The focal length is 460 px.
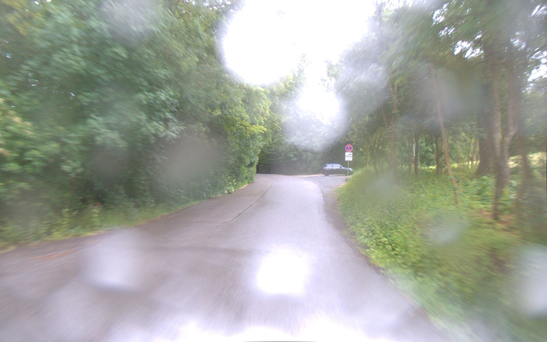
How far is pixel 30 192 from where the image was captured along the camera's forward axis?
10.7 metres

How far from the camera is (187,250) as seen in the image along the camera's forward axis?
9136mm

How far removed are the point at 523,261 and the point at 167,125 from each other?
10.8 meters

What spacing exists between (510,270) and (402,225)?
14.0 feet

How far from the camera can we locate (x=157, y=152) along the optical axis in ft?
49.1

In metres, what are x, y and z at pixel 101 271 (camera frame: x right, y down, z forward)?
(-2.76, 1.54, 7.21)

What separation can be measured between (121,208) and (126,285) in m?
7.47

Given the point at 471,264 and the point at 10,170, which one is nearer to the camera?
the point at 471,264

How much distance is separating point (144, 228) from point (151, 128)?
2664 millimetres

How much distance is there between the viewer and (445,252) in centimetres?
787

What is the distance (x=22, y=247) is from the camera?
10187 mm

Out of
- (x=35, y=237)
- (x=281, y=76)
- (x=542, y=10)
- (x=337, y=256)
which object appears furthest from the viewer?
(x=281, y=76)

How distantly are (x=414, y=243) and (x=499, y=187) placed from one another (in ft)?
5.88

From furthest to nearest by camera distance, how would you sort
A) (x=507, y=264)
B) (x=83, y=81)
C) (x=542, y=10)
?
(x=83, y=81)
(x=507, y=264)
(x=542, y=10)

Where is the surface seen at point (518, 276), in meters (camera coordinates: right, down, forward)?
(3.10, 1.34, 5.94)

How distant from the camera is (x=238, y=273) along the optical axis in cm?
711

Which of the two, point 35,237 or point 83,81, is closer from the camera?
point 35,237

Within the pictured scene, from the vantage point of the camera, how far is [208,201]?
68.5 feet

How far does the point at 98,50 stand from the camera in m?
11.9

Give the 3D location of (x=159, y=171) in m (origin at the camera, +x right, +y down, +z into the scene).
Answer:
(-4.14, 0.11, 16.11)

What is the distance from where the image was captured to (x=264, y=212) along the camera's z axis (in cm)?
1650

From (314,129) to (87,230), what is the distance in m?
58.6

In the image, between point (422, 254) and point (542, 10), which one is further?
point (422, 254)
